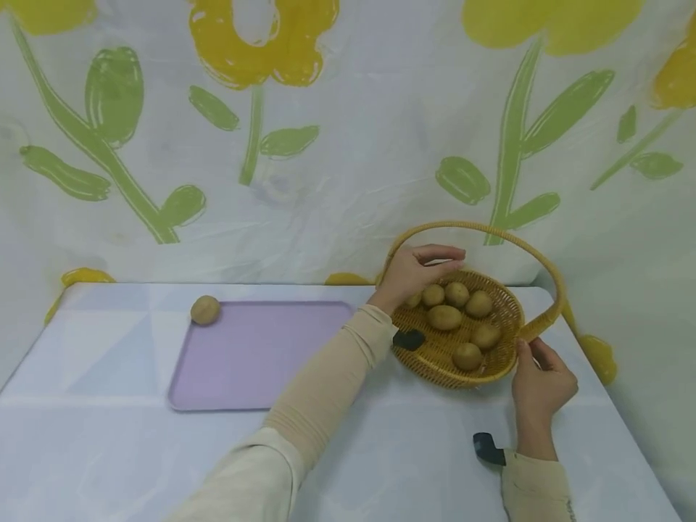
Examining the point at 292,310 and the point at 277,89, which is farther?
the point at 292,310

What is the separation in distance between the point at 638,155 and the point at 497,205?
22.7cm

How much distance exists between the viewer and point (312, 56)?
409mm

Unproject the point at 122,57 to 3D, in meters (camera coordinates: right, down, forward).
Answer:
(-0.268, -0.269, 0.401)

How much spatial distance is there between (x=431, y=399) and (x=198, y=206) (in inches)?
20.53

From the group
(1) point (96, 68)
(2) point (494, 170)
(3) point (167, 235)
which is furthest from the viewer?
(3) point (167, 235)

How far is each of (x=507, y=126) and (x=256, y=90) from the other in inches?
13.98

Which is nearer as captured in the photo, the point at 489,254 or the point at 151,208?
the point at 151,208

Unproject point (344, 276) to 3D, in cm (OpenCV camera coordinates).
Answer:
(-0.8, 3.6, 70.6)

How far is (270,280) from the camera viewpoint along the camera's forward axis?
698 mm

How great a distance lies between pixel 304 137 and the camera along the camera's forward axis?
489mm

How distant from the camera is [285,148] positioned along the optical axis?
501 millimetres

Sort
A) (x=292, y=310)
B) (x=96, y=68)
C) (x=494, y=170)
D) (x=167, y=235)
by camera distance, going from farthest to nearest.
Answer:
(x=292, y=310) > (x=167, y=235) > (x=494, y=170) > (x=96, y=68)

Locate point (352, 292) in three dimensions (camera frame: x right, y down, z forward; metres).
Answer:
(0.009, 0.075, 0.734)

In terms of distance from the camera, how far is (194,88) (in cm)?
43.9

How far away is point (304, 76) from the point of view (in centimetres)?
42.4

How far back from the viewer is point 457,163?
53.0 cm

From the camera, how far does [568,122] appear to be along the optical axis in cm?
50.3

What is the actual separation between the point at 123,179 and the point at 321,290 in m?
0.41

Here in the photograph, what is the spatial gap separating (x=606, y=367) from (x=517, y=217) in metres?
0.34

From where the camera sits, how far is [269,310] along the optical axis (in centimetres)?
67.3

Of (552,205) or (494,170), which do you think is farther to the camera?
(552,205)

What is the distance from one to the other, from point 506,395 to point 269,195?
0.53 metres
